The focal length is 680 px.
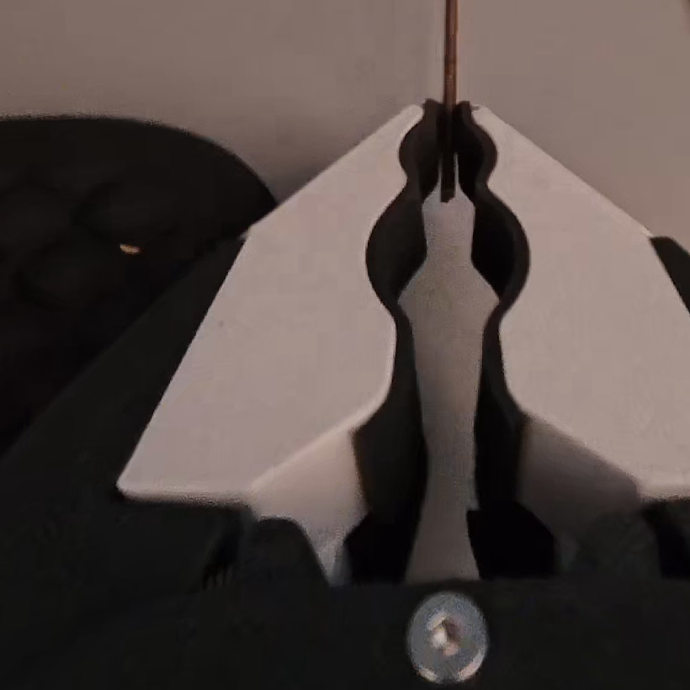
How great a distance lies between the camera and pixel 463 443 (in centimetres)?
15.8

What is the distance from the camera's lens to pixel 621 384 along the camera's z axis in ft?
0.241

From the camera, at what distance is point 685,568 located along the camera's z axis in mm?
62

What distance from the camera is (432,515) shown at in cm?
15.5
